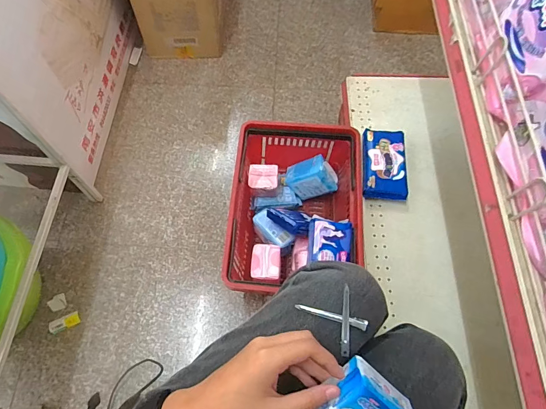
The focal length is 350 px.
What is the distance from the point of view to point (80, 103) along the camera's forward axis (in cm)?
91.1

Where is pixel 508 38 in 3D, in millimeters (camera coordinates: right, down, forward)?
(305, -216, 499)

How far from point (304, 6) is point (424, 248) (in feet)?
3.361

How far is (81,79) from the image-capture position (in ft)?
2.972

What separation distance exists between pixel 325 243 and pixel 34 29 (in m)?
0.778

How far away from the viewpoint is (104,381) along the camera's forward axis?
793mm

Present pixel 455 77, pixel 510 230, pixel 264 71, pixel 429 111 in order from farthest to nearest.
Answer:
pixel 264 71
pixel 429 111
pixel 455 77
pixel 510 230

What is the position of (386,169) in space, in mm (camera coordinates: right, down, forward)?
(253, -76, 821)

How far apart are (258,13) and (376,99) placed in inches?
25.58

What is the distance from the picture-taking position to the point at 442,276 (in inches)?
30.01

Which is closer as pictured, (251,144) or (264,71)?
(251,144)

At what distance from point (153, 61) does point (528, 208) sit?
3.818 feet

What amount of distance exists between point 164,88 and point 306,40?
52.9cm

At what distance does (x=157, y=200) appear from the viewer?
100.0 centimetres

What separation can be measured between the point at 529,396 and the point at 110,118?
1164 millimetres

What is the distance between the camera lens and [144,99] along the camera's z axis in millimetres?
1148

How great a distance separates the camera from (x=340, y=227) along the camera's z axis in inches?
30.80

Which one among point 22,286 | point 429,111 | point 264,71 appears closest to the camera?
point 22,286

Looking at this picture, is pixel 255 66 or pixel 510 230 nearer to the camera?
pixel 510 230

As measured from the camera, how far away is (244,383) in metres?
0.295

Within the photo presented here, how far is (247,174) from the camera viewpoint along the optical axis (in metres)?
0.875

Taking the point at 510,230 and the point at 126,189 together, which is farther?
the point at 126,189

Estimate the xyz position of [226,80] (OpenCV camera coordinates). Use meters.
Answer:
(-0.163, -0.417, 1.188)
